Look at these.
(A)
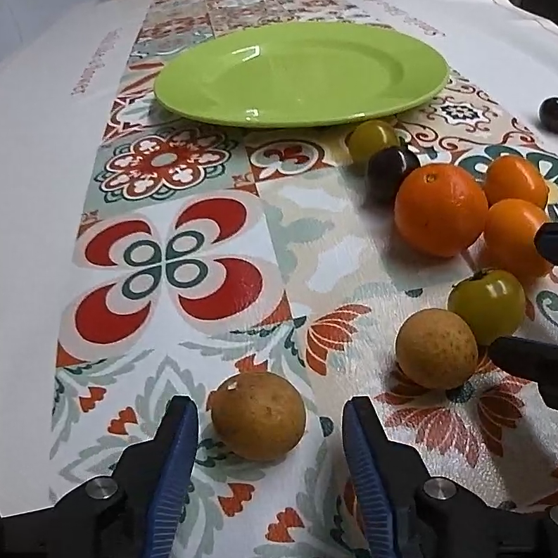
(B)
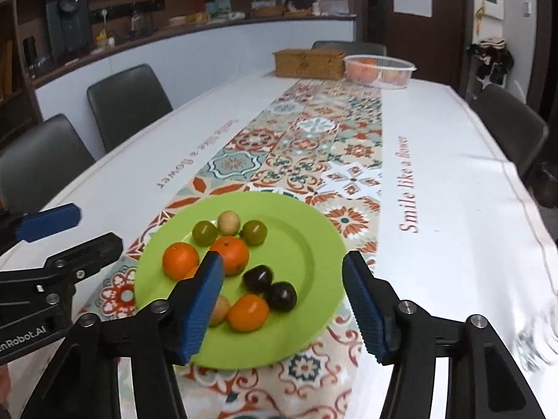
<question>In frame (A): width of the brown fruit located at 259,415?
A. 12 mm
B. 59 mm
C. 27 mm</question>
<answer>C</answer>
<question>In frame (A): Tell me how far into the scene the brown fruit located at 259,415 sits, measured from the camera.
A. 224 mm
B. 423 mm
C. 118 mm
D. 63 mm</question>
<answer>C</answer>
